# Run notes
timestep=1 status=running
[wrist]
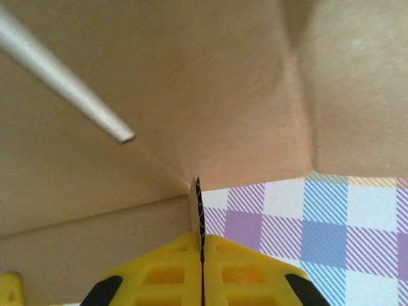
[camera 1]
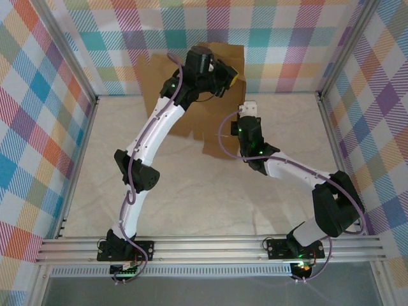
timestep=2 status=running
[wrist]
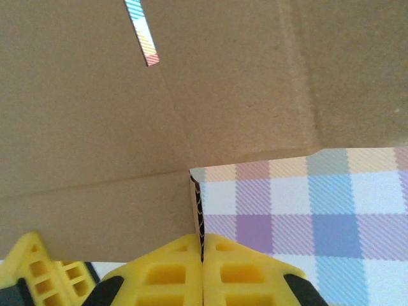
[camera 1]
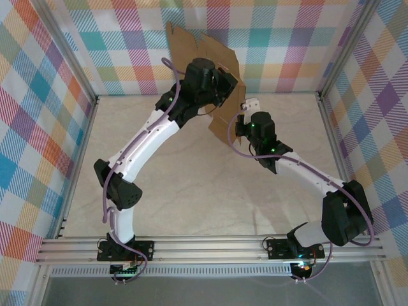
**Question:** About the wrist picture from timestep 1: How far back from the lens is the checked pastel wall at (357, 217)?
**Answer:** 51.9 cm

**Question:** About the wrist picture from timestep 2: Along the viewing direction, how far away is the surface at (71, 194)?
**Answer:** 14.9 cm

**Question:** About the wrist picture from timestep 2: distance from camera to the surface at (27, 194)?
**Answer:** 16.3 cm

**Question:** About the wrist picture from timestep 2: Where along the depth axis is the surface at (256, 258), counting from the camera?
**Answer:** 7.1 cm

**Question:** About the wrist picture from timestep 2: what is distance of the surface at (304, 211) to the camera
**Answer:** 56.9 cm

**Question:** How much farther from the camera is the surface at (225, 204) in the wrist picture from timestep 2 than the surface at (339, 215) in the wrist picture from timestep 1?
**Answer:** 12.3 cm

